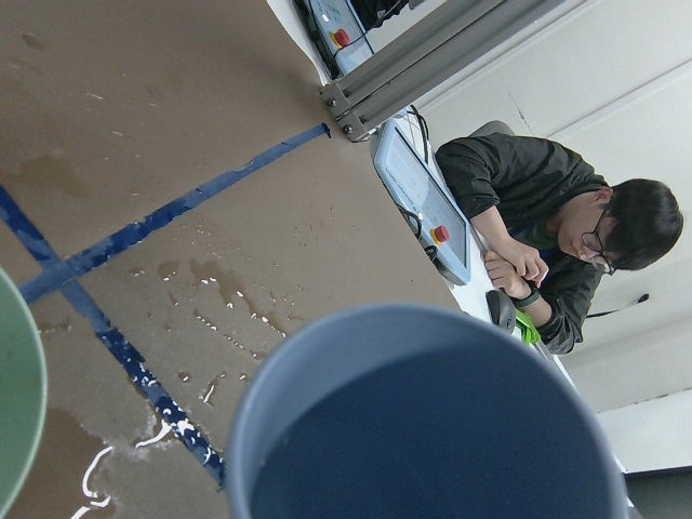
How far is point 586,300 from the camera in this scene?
131.2cm

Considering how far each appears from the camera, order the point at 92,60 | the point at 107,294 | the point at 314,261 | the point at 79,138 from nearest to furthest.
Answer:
the point at 107,294 → the point at 79,138 → the point at 92,60 → the point at 314,261

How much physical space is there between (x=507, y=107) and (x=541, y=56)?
249 millimetres

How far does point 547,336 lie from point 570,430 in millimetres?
1180

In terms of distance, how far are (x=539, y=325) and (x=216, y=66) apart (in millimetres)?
1054

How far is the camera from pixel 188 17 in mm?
402

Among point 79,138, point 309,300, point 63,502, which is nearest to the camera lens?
point 63,502

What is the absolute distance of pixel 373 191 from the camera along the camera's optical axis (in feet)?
1.82

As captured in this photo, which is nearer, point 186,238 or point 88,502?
point 88,502

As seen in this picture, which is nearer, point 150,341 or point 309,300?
point 150,341

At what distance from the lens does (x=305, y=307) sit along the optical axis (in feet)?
1.19

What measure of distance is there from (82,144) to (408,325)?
0.21 m

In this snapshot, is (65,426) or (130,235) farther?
(130,235)

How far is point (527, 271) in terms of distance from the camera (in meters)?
1.15

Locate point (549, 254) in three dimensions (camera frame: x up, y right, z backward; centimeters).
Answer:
(0.9, 54.2, -133.9)

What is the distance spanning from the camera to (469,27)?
0.46 metres

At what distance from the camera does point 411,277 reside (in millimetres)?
541

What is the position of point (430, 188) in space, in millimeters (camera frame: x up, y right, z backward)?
(136, 164, -979)

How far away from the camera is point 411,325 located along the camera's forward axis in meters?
0.16

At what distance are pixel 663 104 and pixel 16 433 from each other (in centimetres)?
256.0

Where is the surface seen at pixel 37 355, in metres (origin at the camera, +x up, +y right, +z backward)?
(-0.031, -0.099, -0.159)

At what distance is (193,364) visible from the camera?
0.861ft

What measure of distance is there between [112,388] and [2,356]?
2.60 inches
